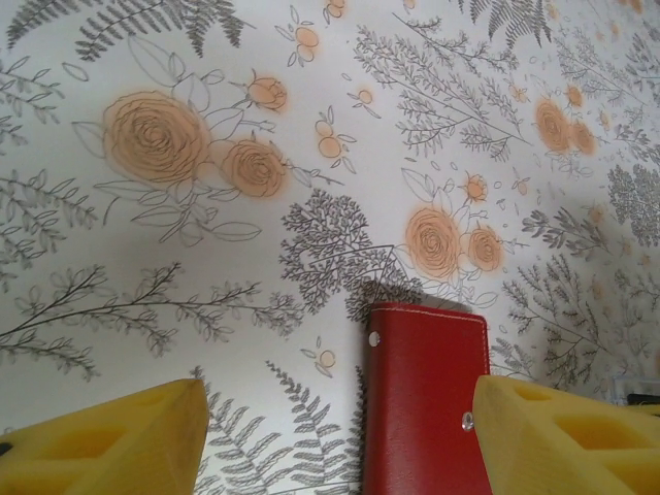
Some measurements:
The along-axis distance from the fingertips to the card holder at [428, 403] works out to 62 mm.
In this image, the card holder at [428, 403] sits on the gripper's right.
